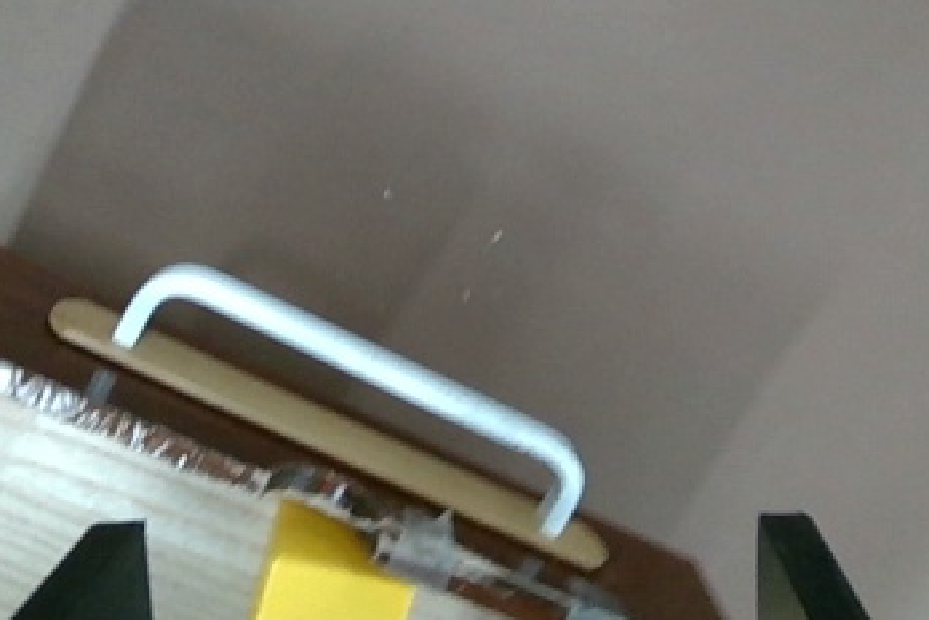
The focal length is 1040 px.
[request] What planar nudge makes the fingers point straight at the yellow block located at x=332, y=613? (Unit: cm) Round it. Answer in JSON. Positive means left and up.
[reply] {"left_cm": 5, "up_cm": -10}
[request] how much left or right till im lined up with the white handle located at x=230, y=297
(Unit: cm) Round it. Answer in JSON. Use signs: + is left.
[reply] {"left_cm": 8}
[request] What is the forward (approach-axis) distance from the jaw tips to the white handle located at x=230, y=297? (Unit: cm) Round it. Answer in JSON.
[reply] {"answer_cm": 17}
